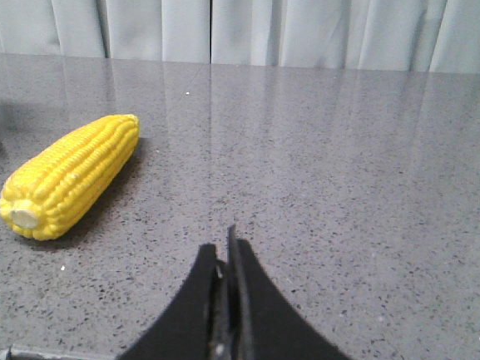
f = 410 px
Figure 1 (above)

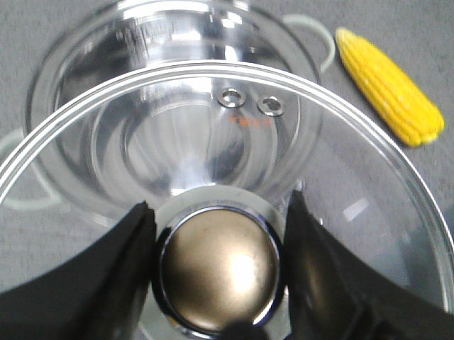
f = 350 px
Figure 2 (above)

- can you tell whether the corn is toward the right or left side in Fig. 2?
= right
